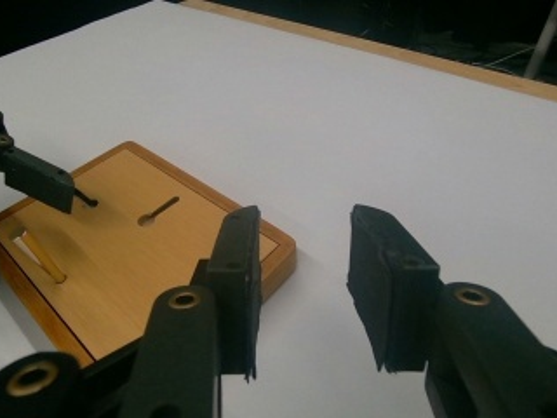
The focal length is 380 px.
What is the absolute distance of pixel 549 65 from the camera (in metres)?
1.594

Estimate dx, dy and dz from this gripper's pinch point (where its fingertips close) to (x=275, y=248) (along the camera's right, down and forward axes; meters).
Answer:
(-0.009, 0.015, 0.100)

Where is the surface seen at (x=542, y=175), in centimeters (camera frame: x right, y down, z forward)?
(19.2, -2.5, 27.6)

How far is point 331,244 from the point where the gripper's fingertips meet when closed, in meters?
0.130

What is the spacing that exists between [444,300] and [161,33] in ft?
1.734

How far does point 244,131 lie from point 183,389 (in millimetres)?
299

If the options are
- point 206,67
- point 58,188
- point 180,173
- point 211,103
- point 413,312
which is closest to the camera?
point 413,312

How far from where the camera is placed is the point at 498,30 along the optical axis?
170.1 cm

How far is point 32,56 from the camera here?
0.463 m

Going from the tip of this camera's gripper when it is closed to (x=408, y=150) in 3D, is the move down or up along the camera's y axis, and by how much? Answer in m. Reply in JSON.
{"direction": "up", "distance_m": 0.053}

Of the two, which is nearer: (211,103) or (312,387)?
(312,387)

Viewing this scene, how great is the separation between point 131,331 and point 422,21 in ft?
6.472

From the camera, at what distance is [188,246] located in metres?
0.216

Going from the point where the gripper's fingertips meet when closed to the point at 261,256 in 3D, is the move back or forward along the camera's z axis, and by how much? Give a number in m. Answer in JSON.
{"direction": "forward", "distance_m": 0.096}

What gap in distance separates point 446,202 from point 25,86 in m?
0.441

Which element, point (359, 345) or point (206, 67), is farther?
point (206, 67)

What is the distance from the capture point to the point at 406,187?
27.3 centimetres

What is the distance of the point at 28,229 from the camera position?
23.2 centimetres

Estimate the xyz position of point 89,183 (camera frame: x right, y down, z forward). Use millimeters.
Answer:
(-130, -17, 257)

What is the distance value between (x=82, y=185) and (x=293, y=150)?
6.22 inches

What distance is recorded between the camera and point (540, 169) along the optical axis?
11.01 inches

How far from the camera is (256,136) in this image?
32.4 cm

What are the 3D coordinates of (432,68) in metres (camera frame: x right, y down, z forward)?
(0.163, -0.148, 0.400)

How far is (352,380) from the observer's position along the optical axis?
18.1 centimetres

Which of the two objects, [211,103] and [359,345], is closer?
[359,345]

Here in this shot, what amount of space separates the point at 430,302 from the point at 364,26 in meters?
1.987

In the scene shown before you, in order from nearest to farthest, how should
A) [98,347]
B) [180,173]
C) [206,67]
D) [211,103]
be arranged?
[98,347]
[180,173]
[211,103]
[206,67]
